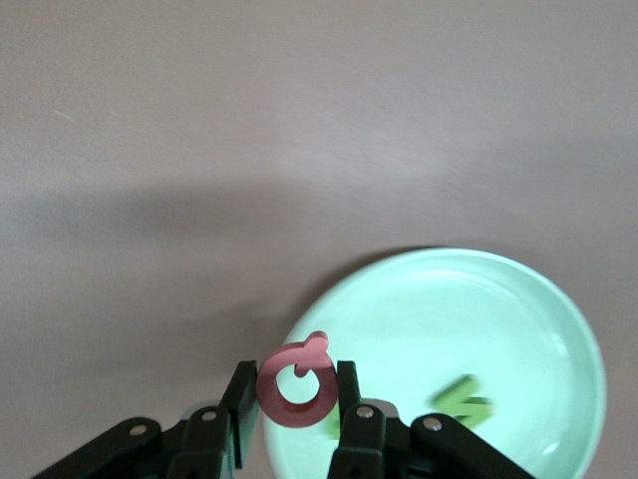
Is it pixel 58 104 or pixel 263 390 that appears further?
pixel 58 104

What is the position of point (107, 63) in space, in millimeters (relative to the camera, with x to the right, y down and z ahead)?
(-119, -99, 212)

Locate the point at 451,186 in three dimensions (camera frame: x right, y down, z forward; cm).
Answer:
(7.9, -3.3, 23.4)

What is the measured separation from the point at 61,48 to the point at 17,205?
0.09 meters

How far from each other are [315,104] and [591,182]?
179mm

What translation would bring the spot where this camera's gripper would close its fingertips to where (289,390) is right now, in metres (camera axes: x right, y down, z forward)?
(-0.008, 0.031, 0.069)

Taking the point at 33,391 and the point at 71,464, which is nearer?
the point at 71,464

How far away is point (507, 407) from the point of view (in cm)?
25.1

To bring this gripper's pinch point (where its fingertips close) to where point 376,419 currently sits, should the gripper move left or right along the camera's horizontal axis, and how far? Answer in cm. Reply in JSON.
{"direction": "right", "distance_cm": 2.7}

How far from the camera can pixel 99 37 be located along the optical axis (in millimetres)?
210

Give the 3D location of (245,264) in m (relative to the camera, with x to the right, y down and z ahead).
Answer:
(-0.045, 0.014, 0.232)

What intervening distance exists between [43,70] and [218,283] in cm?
15.2

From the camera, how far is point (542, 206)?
0.24m

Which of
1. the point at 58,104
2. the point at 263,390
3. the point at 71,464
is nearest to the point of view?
the point at 71,464

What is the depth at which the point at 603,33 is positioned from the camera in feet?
0.75

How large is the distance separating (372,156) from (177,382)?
0.18 meters

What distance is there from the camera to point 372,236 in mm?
235

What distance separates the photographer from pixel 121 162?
22.0 cm

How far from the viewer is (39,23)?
208 mm

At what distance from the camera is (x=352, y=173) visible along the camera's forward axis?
229 millimetres

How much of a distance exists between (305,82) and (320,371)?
0.520 ft

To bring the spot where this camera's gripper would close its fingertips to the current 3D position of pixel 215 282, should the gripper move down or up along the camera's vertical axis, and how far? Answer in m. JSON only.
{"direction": "up", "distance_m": 0.035}

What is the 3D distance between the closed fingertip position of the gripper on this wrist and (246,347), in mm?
83

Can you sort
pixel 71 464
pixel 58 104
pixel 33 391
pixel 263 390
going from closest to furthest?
pixel 71 464, pixel 263 390, pixel 58 104, pixel 33 391

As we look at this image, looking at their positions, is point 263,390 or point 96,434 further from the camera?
point 96,434

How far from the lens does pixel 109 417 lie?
0.24m

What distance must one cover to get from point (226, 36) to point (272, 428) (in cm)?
23.0
